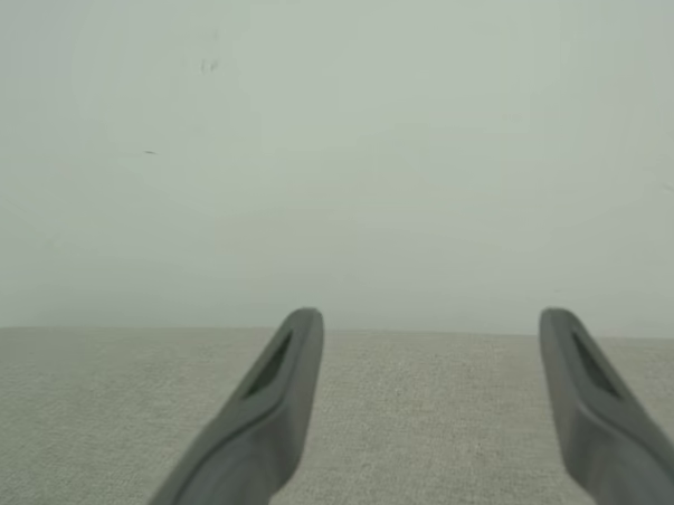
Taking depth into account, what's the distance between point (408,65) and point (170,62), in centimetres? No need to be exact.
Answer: About 28 cm
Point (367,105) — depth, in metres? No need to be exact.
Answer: About 0.61 m
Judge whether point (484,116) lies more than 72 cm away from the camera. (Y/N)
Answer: N
